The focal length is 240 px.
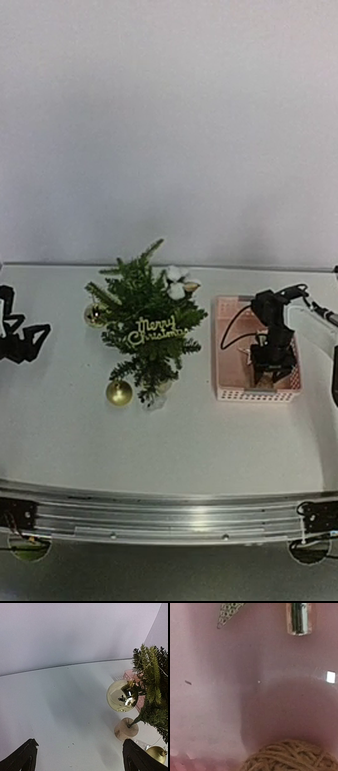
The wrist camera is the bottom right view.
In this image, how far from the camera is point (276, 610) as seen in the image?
8.3 cm

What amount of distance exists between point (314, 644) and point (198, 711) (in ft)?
0.21

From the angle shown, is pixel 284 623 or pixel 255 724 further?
pixel 255 724

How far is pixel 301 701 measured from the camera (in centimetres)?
10.1

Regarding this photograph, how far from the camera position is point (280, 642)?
0.09m

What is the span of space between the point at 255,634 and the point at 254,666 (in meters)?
0.01

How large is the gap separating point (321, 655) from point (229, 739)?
65 mm

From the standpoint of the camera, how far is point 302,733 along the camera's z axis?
11.0 cm

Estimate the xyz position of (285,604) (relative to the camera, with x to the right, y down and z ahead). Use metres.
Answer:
(0.011, -0.030, 0.080)

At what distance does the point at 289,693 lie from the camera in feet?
0.33

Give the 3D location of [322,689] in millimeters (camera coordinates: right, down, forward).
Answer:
(29, 1, 96)

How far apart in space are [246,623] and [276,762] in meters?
0.06

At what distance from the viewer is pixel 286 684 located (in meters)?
0.10

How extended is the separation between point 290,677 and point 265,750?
3.6 centimetres

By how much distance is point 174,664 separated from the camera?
103 mm

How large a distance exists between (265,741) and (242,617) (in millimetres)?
63

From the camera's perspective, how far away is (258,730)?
115 mm

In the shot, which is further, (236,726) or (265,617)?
(236,726)

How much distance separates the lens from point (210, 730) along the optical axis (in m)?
0.12

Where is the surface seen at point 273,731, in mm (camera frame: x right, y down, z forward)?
(10, 22, 113)

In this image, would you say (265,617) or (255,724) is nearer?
(265,617)
